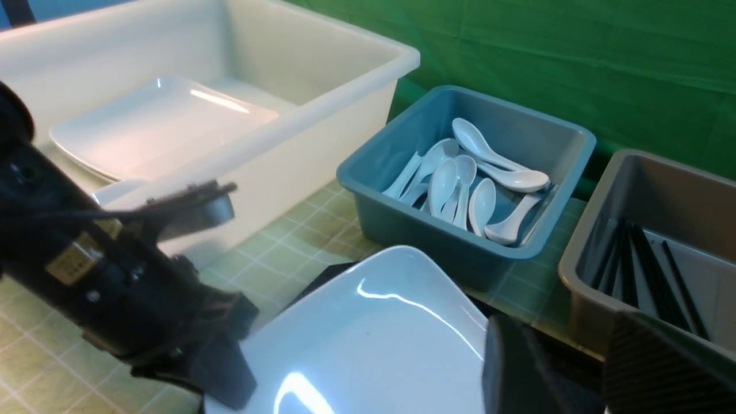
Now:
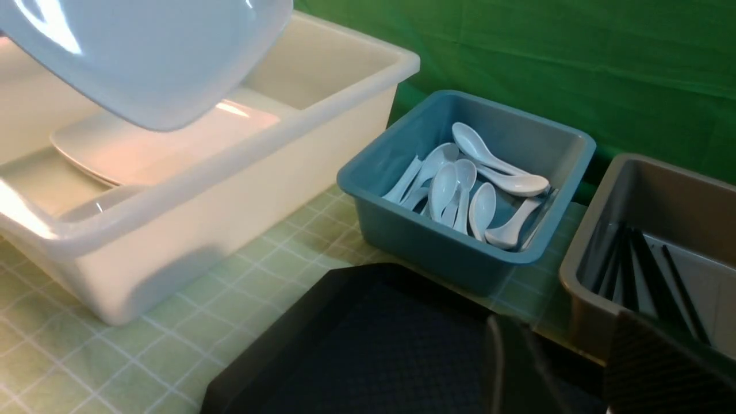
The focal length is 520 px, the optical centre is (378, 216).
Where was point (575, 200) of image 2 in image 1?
[575, 196]
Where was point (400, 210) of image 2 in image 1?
[399, 206]
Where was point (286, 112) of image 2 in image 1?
[285, 108]
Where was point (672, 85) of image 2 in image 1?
[673, 81]
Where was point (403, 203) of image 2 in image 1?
[403, 198]
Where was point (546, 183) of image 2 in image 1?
[546, 178]
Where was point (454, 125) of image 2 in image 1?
[454, 121]
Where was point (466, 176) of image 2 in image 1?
[466, 172]
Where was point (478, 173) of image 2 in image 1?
[478, 169]
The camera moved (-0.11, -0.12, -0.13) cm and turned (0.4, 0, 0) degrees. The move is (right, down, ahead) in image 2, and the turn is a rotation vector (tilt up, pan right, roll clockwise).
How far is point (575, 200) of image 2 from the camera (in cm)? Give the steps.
Match in image 1: (575, 196)
Lens distortion: small
Corrected for the turn = (575, 196) rotated by (-0.4, 0, 0) degrees = (575, 200)
Shift in x = 575 - 575 = 0 px, too small to triangulate
Depth by eye ≈ 71.8 cm
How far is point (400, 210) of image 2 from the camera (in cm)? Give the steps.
Match in image 1: (399, 206)
Lens distortion: small
Corrected for the turn = (399, 206) rotated by (-0.4, 0, 0) degrees = (399, 210)
Shift in x = 399 - 400 = -1 px, too small to triangulate
Depth by eye ≈ 52.8 cm
